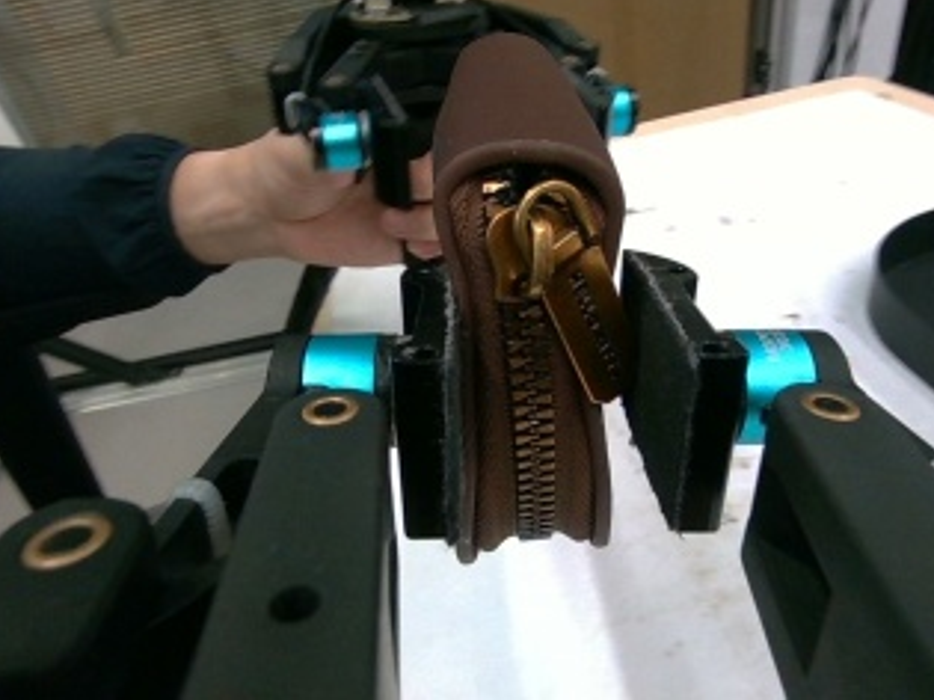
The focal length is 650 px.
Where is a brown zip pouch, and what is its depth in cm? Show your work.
Location: (529, 191)
Opposite edges: (453, 297), (613, 292)
Size in the image = √((613 - 453)² + (297 - 292)²) = 160 px
Actual size ≈ 2.5 cm
Distance = focal length · actual size / size in the image = 650 · 2.5 / 160 = 10.2 cm
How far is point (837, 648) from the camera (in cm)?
6.0
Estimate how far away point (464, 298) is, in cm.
9.9
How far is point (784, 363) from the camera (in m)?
0.086
